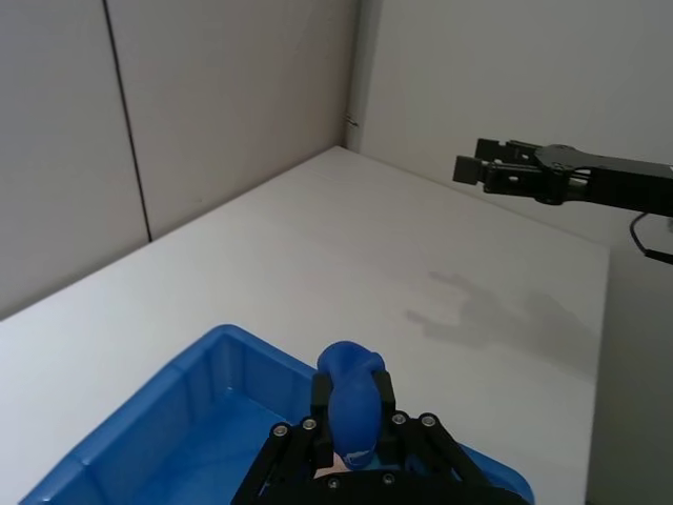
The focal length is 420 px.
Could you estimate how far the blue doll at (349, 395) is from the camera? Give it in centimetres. 15
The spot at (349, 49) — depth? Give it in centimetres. 73
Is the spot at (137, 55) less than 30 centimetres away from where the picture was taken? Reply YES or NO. NO
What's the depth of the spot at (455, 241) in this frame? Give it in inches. 24
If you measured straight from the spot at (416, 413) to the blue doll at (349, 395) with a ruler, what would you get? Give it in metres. 0.23
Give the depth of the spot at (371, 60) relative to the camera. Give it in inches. 28
